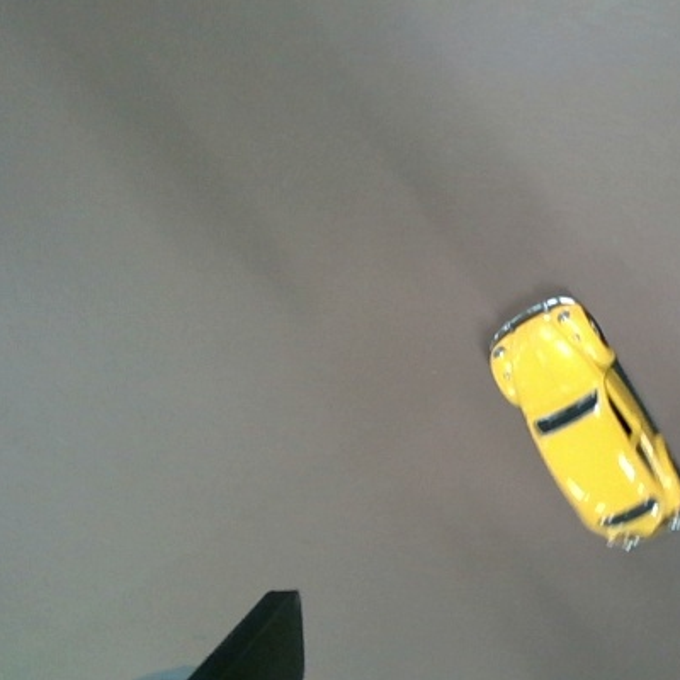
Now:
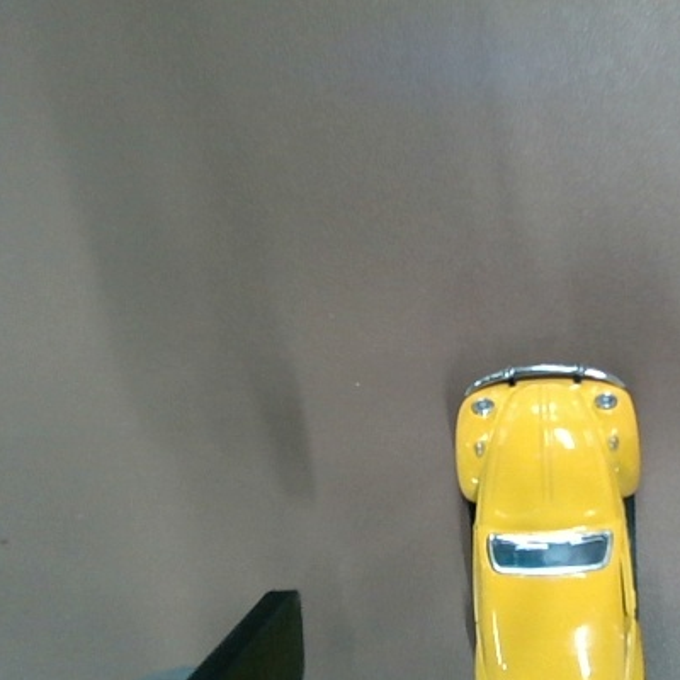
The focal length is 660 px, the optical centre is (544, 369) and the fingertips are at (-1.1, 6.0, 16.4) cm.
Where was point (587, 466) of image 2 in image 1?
[567, 357]
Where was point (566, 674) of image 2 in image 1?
[616, 477]
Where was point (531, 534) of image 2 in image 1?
[553, 410]
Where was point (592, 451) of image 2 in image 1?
[566, 348]
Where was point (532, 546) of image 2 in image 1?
[556, 415]
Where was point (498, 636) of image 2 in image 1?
[566, 471]
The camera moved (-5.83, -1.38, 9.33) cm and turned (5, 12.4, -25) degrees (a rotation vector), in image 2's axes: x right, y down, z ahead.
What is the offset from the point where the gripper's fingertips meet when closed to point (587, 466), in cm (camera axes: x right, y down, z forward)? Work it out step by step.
Match in image 1: (567, 357)
Lens distortion: small
With the camera's turn undone = (567, 357) rotated by (-5, -12.4, 25) degrees = (418, 393)
Shift in x = 418 − 587 = -169 px
Pixels from centre = 418 − 544 = -126 px
Depth = (focal length × move right − pixels from centre × move ahead) ÷ shift = (660 × (-5.83) − (-126) × 9.33) ÷ (-169) = (-3847.8 − (-1175.58)) ÷ (-169) = -2672.22 ÷ (-169) = 15.8 cm
Right of the camera = (x − centre x) × depth ÷ focal length = (587 − 544) × 15.8 ÷ 660 = 1.0 cm
Down from the camera = (y − centre y) × depth ÷ focal length = (466 − 369) × 15.8 ÷ 660 = 2.3 cm
Offset = (right, down, depth) − fingertips = (1.0, 2.3, 15.8) − (-1.1, 6.0, 16.4) = (2.1, -3.7, -0.6) cm
Between the fingers? no
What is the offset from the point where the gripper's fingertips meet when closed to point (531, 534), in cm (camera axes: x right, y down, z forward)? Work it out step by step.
Match in image 1: (553, 410)
Lens distortion: small
With the camera's turn undone = (553, 410) rotated by (-5, -12.4, 25) degrees = (381, 437)
Shift in x = 381 − 531 = -150 px
Pixels from centre = 381 − 544 = -163 px
Depth = (focal length × move right − pixels from centre × move ahead) ÷ shift = (660 × (-5.83) − (-163) × 9.33) ÷ (-150) = (-3847.8 − (-1520.79)) ÷ (-150) = -2327.01 ÷ (-150) = 15.5 cm
Right of the camera = (x − centre x) × depth ÷ focal length = (531 − 544) × 15.5 ÷ 660 = -0.3 cm
Down from the camera = (y − centre y) × depth ÷ focal length = (534 − 369) × 15.5 ÷ 660 = 3.9 cm
Offset = (right, down, depth) − fingertips = (-0.3, 3.9, 15.5) − (-1.1, 6.0, 16.4) = (0.8, -2.1, -0.9) cm
Between the fingers? no
